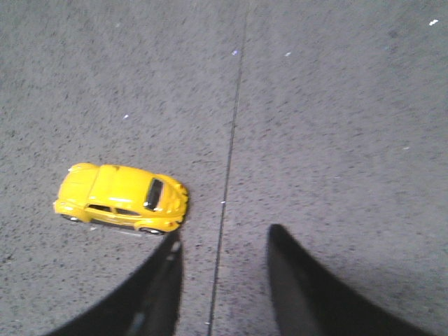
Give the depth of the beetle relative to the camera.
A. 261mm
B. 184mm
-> A
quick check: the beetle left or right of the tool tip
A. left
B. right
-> A
